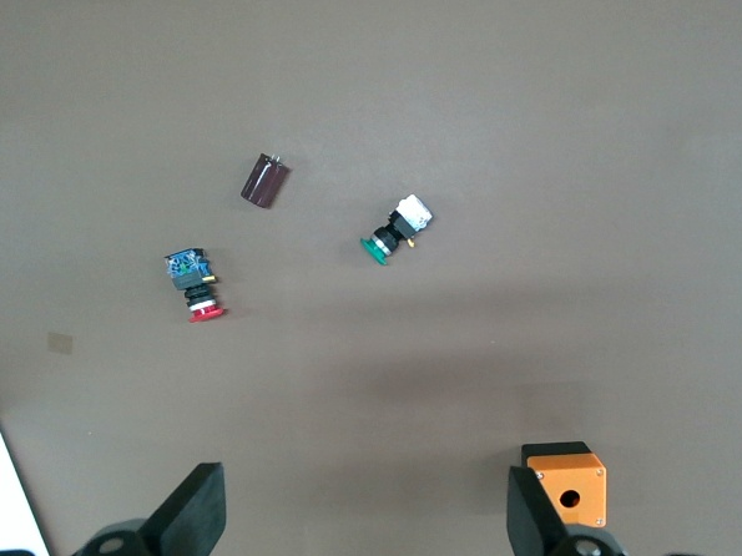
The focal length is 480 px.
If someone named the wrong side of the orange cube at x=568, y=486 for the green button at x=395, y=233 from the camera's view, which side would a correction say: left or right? left
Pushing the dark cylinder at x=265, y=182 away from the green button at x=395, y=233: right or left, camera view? left
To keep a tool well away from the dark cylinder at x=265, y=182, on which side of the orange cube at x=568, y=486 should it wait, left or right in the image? right
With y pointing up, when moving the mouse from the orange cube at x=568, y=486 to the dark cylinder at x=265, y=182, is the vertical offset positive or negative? positive
